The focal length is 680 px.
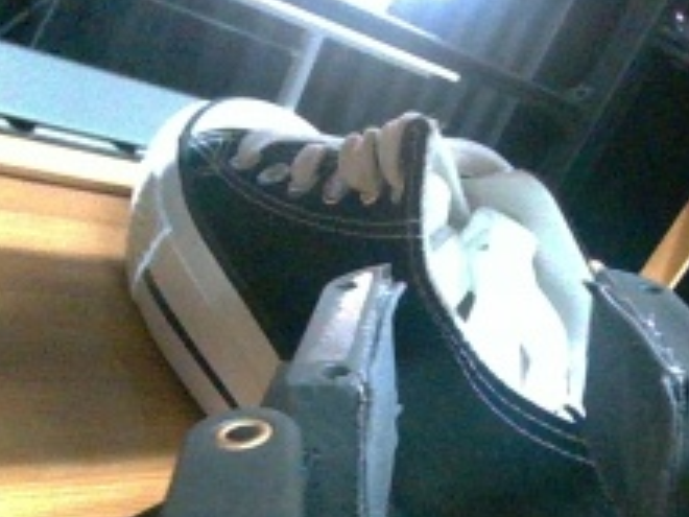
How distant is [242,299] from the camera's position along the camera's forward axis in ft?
0.505

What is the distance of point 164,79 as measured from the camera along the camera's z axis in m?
1.766

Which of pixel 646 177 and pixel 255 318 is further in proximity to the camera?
pixel 646 177

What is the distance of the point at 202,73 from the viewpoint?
1.766 metres

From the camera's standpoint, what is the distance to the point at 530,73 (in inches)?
56.02

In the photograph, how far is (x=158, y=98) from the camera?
1664 mm

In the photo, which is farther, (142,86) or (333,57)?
(333,57)

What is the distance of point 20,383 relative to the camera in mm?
154

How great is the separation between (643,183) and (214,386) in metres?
1.332

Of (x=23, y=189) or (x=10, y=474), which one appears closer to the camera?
(x=10, y=474)

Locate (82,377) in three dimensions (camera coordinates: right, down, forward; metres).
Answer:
(-0.059, 0.028, 0.163)

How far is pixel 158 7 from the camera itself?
1.684 metres

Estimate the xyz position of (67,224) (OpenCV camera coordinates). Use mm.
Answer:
(-82, -10, 217)

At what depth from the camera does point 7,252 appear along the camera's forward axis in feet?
0.633

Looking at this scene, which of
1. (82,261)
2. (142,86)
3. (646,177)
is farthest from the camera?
(142,86)

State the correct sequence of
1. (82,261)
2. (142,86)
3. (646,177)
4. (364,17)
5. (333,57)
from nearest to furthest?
(82,261) < (364,17) < (646,177) < (142,86) < (333,57)

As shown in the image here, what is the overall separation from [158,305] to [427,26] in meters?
1.316

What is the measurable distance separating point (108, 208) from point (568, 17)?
132.8 cm

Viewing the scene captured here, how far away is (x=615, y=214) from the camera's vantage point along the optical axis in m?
1.362

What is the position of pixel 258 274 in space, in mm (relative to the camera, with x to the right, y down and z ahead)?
(-19, 4, 160)

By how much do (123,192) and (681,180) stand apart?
4.103 feet

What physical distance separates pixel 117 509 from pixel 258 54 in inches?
67.58

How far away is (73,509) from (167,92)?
163.5cm
